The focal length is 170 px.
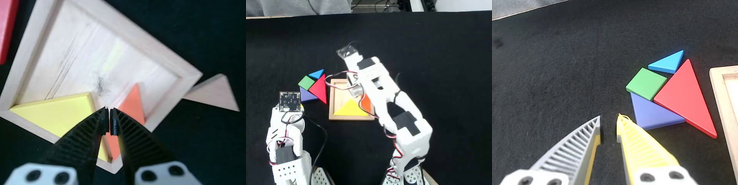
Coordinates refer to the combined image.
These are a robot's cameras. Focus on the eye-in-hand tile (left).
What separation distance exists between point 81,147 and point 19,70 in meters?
0.086

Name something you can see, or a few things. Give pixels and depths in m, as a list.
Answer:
- tray (27,54): 0.131 m
- yellow triangle (58,112): 0.151 m

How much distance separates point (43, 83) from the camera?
143 mm

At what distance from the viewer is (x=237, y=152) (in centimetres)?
16.6

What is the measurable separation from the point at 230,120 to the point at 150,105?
0.238ft

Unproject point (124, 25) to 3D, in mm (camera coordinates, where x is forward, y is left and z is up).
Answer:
(123, -3, 45)

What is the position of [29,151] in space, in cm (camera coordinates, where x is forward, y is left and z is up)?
(17.1, 9.0, -6.0)

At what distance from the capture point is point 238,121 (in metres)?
0.153

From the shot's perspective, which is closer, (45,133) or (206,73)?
(206,73)

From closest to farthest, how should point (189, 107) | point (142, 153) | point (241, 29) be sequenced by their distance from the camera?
point (142, 153) → point (241, 29) → point (189, 107)

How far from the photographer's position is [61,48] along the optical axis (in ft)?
0.434

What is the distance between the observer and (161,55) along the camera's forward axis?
0.422 ft

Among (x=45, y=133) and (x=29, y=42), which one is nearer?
(x=29, y=42)

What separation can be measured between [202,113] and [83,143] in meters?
0.107

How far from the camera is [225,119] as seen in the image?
6.03 inches

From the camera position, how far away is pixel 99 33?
0.126 m

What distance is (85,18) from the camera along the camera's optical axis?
12.2cm
